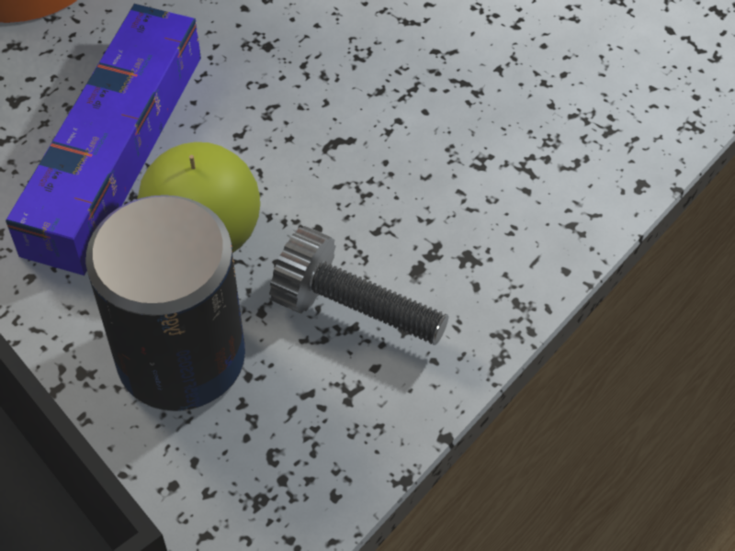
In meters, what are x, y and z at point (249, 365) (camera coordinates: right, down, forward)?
(-0.068, 0.052, 0.773)

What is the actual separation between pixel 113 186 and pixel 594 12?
35.6 centimetres

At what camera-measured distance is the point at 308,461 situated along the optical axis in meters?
0.740

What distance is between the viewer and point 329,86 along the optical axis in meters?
0.892

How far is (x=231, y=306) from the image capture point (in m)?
0.707

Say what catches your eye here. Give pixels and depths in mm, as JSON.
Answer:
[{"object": "box", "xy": [105, 138], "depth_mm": 816}, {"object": "bolt", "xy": [318, 277], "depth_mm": 772}]

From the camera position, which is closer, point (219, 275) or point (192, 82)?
point (219, 275)

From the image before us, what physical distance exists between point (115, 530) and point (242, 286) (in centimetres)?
19.8

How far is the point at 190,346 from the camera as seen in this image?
0.699 meters

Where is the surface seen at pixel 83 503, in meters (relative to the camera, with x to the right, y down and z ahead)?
(-0.147, 0.118, 0.697)

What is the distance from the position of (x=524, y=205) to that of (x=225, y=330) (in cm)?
22.5

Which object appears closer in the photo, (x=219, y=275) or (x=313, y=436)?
(x=219, y=275)

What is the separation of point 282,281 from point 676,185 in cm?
26.4

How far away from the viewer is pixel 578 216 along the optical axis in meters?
0.834

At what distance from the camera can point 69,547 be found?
70.8 cm

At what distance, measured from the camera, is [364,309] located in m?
0.766

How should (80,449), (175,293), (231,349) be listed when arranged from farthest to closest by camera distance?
1. (231,349)
2. (175,293)
3. (80,449)

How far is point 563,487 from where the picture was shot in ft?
5.104
